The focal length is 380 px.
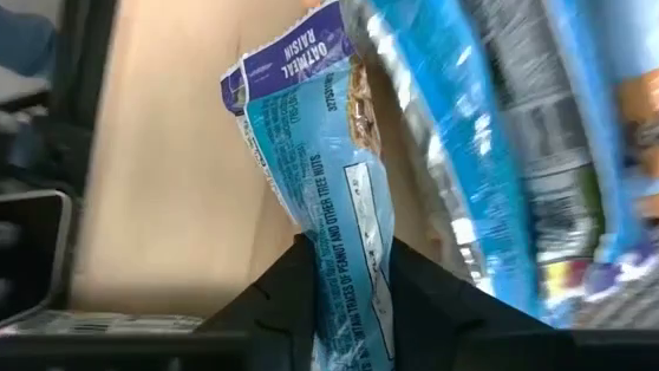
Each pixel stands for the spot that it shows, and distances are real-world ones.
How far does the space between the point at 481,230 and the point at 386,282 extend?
2.8cm

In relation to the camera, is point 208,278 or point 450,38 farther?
point 208,278

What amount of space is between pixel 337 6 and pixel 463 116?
0.129ft

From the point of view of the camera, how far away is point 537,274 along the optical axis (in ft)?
0.337

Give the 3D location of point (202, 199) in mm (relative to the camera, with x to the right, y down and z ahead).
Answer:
(-43, 5, 129)

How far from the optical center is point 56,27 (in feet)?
0.412

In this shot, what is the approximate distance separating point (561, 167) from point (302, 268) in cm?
6.8

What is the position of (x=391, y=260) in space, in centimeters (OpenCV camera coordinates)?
(1.4, 1.7, 8.9)

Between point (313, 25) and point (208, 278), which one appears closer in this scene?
point (313, 25)

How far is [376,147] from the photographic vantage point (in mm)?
89

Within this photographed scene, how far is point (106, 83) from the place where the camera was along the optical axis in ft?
0.420

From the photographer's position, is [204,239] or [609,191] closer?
[609,191]

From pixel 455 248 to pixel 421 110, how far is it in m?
0.037

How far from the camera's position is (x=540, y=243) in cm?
10.1

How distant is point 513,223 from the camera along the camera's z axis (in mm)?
99

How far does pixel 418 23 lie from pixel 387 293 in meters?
0.063

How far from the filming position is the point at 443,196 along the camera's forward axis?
9.7 centimetres

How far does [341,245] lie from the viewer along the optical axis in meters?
0.089

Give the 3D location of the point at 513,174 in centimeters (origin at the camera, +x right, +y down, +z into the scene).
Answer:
(4.6, -0.3, 9.8)

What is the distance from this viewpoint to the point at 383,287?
0.089 m

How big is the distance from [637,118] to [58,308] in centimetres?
18.5
